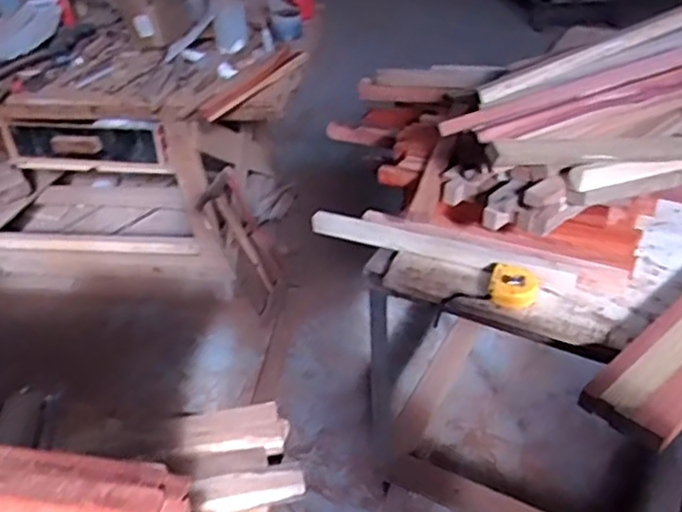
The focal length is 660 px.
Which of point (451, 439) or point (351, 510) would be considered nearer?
point (351, 510)

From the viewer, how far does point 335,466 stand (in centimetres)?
154.2

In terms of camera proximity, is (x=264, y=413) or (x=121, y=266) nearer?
(x=264, y=413)

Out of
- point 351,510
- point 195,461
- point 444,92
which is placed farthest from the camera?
point 351,510

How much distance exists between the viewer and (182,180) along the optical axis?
177.8cm

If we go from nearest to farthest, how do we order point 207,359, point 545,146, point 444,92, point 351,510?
point 545,146
point 444,92
point 351,510
point 207,359

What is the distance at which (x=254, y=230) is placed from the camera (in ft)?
6.81

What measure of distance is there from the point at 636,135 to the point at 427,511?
0.94 metres

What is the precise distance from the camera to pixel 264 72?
173.6cm

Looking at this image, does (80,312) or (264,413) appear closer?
(264,413)

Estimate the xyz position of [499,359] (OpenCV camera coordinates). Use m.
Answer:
(0.414, 0.270, 1.730)

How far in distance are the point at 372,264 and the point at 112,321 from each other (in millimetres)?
1210

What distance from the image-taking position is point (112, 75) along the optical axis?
5.687ft

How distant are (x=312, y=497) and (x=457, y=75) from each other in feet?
3.16

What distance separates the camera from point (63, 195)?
2.32 meters

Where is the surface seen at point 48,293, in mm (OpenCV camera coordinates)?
(-942, 119, 2105)

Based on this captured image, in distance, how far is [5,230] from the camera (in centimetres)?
207.8

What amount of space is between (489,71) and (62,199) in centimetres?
169.5

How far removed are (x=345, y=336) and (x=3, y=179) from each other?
1164 millimetres

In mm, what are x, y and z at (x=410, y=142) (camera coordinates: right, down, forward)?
(119, -195, 1140)

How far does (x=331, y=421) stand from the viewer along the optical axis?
172.3 cm

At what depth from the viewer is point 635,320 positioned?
91.1cm

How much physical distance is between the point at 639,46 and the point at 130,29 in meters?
1.43
